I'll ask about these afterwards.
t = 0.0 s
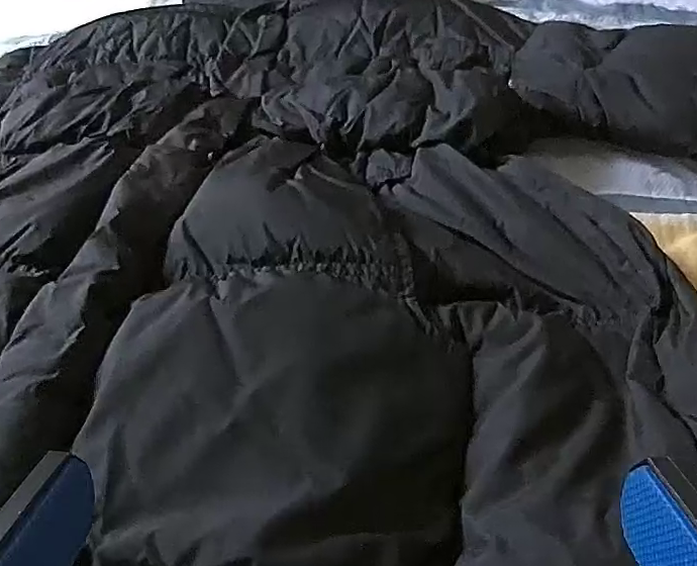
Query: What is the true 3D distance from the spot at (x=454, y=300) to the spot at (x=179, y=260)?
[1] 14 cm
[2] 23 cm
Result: 1
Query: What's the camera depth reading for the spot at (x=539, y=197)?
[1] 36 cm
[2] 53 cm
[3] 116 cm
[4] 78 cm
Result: 1
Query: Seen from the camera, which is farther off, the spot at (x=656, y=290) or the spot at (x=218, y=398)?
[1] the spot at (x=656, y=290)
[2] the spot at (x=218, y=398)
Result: 1
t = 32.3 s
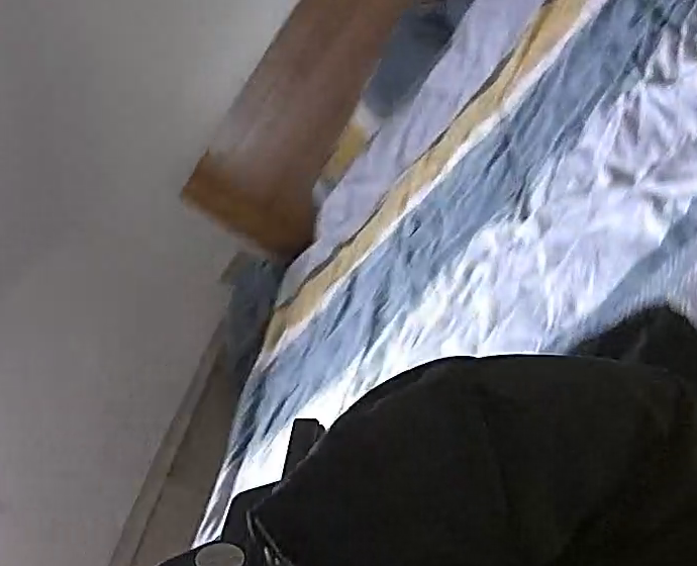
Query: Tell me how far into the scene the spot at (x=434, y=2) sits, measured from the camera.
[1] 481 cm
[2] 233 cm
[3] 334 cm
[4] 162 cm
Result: 4
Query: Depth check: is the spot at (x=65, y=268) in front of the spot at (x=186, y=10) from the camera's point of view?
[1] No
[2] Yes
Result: 1
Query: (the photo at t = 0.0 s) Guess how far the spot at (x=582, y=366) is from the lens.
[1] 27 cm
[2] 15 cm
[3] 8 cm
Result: 1
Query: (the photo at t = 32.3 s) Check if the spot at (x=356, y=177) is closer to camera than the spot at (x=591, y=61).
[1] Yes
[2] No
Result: 2
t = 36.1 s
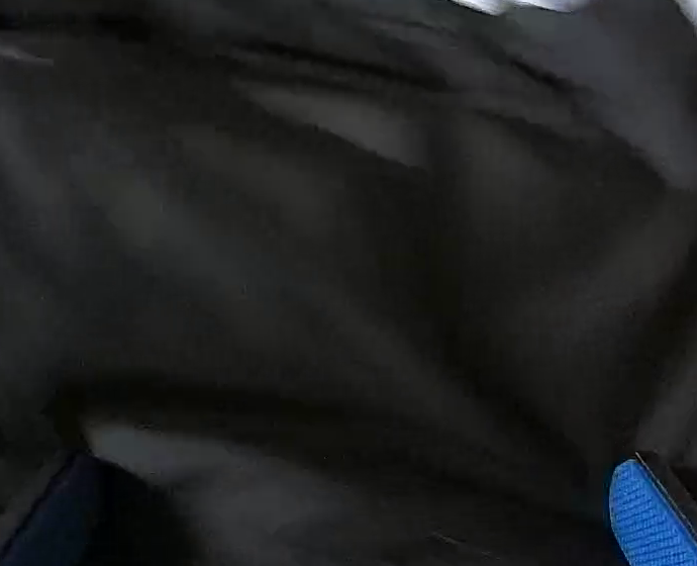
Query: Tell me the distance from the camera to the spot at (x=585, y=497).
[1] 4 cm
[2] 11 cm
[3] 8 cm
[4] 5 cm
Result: 2
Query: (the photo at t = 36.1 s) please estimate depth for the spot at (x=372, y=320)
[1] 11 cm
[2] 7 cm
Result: 1
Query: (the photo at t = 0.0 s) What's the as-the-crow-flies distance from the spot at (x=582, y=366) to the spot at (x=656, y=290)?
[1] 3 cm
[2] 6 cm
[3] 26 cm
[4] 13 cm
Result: 2
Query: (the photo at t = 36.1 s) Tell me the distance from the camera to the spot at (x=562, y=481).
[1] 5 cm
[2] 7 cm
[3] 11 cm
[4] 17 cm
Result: 3
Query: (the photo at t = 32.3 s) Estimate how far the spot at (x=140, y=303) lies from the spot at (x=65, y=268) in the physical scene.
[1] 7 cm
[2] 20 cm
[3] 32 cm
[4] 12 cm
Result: 3
